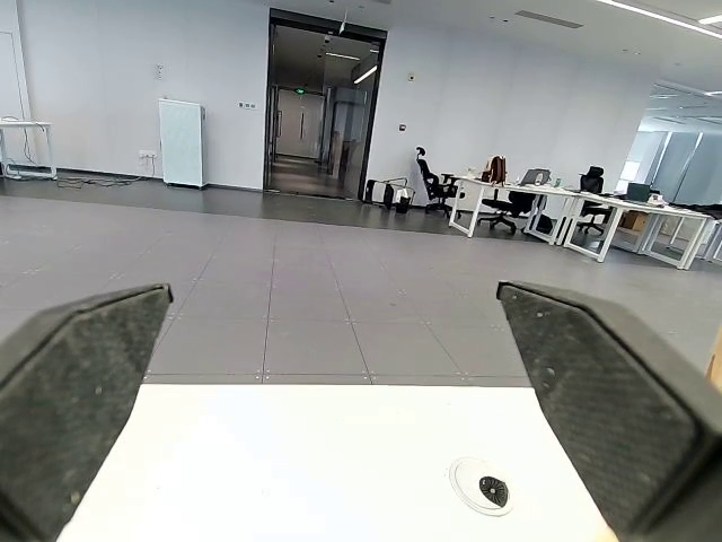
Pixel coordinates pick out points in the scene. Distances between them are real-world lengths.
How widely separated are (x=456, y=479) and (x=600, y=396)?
322mm

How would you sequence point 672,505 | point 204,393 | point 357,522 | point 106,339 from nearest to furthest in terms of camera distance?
1. point 672,505
2. point 106,339
3. point 357,522
4. point 204,393

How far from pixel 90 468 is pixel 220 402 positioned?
342mm

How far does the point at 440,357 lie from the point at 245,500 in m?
1.461

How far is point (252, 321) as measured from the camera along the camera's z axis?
171.5cm

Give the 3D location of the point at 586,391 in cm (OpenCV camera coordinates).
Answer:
(4.4, 2.0, 6.5)

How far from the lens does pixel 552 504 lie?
319 mm

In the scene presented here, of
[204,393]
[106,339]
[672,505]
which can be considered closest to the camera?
[672,505]

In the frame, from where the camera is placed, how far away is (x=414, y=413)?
1.327 feet

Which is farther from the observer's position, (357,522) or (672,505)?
(357,522)

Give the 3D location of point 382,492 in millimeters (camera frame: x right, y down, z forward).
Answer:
(24, 188, 307)

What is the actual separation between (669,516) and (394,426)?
0.356 metres

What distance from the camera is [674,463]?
4.8cm

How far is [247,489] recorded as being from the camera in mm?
293

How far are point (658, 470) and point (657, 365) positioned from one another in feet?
0.050

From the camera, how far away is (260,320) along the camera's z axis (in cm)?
173.6

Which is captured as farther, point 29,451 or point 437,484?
point 437,484

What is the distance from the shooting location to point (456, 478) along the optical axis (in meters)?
0.332

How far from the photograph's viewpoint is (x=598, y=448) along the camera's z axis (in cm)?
6.2

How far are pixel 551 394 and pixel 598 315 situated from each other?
0.022 metres

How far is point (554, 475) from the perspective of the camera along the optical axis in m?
0.350

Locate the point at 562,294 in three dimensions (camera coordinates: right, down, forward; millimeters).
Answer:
(45, 2, 75)

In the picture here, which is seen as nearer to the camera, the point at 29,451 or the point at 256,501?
the point at 29,451
